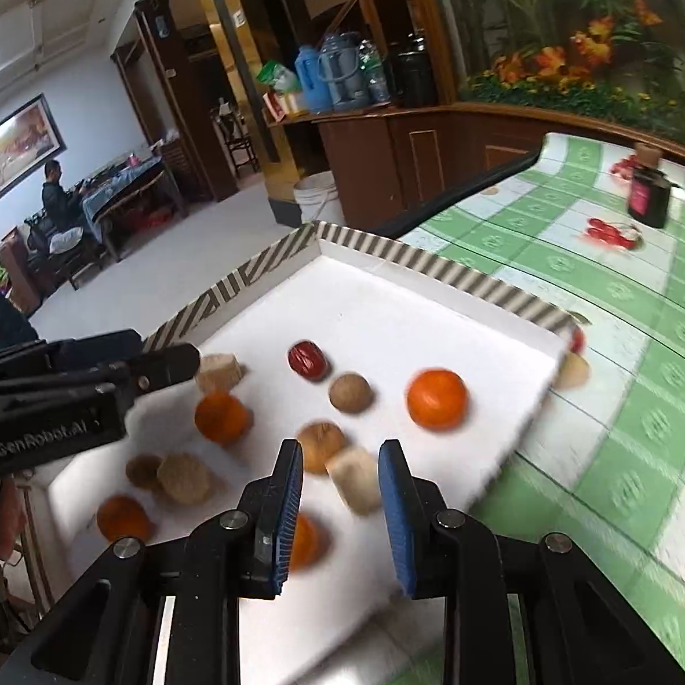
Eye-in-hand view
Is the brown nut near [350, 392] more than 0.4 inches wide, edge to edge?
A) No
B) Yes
B
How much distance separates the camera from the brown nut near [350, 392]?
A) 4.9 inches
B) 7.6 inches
B
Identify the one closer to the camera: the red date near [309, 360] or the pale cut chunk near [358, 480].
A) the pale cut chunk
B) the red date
A
